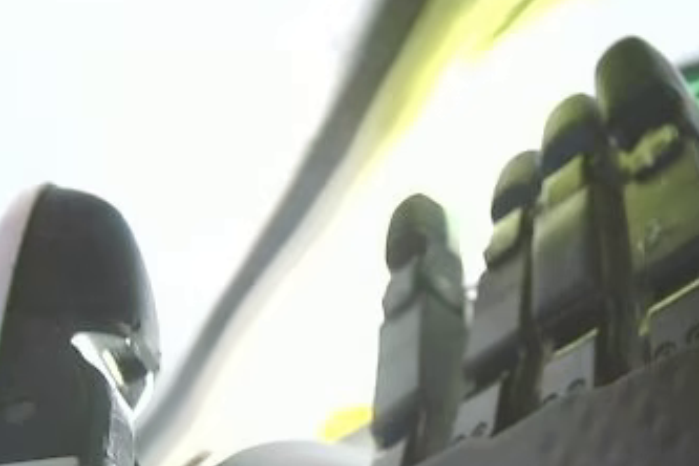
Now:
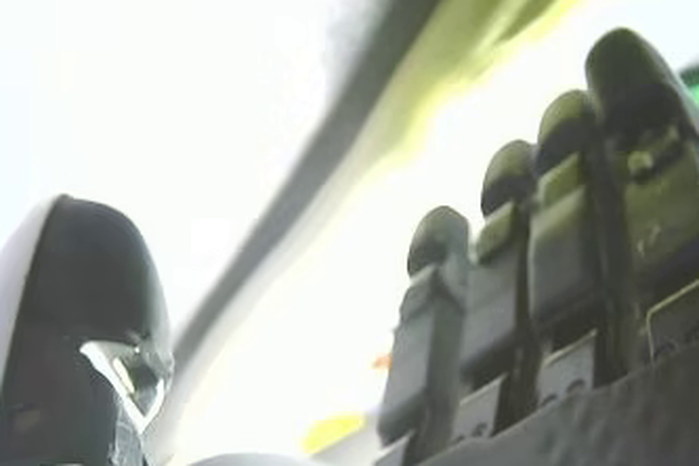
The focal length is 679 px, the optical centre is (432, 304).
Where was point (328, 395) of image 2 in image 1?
[341, 387]
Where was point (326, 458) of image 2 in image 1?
[349, 445]
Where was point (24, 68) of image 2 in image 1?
[44, 92]
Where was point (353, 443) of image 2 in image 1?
[368, 435]
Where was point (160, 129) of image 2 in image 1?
[168, 141]
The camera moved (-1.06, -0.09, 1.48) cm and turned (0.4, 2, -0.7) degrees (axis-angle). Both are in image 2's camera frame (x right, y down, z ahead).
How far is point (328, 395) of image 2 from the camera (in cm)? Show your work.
Match in image 1: (341, 387)
Lens distortion: small
Corrected for the turn = (341, 387) rotated by (-0.4, -2, 0.7) degrees = (316, 391)
Disparity in x = 316 - 328 = -12 px
Pixels from centre = 316 - 432 = -116 px
Depth = (focal length * move right - pixels from centre * move ahead) / disparity = (679 * (-1.06) - (-116) * 1.48) / (-12) = (-719.74 - (-171.68)) / (-12) = -548.06 / (-12) = 45.7 cm
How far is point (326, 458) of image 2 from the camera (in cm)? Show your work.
Match in image 1: (349, 445)
Lens distortion: small
Corrected for the turn = (349, 445) rotated by (-0.4, -2, 0.7) degrees = (323, 449)
Disparity in y = 449 - 458 = -9 px, too small to triangulate
Depth ~ 54.7 cm
